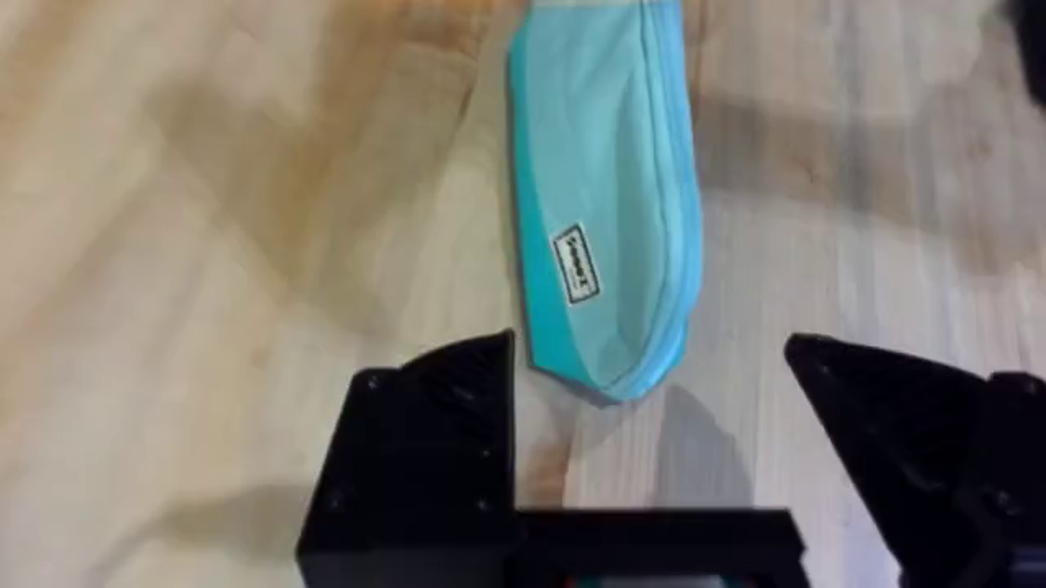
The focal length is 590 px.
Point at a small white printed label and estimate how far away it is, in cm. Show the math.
Location: (567, 244)
Edges: (565, 230), (586, 299)
Size in the image = sqrt((586 - 565)**2 + (299 - 230)**2) = 72 px
Real size ~ 3.2 cm
Distance from the camera = focal length * real size / size in the image = 590 * 3.2 / 72 = 26.2 cm
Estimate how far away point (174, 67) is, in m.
0.312
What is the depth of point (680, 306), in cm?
22.7
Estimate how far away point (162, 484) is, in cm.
24.6
